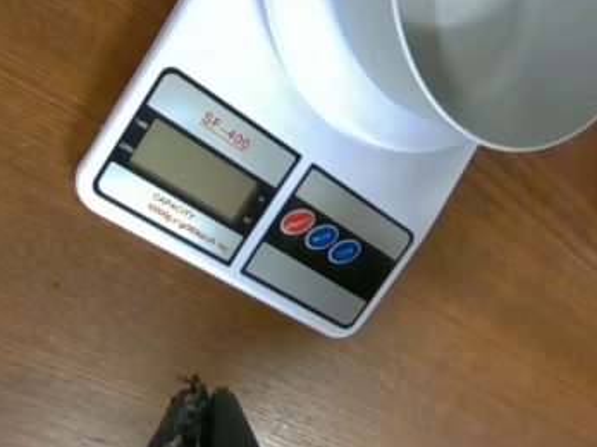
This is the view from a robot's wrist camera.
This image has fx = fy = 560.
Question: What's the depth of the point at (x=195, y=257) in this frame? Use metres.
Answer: 0.230 m

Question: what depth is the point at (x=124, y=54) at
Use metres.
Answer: 0.213 m

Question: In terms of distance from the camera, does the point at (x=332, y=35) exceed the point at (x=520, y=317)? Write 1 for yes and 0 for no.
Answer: 0

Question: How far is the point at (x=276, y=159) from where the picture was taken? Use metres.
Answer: 0.231 m

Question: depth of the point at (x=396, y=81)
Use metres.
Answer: 0.194 m

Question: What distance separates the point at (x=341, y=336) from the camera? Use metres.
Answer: 0.275 m

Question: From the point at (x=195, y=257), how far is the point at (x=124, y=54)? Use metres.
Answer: 0.086 m

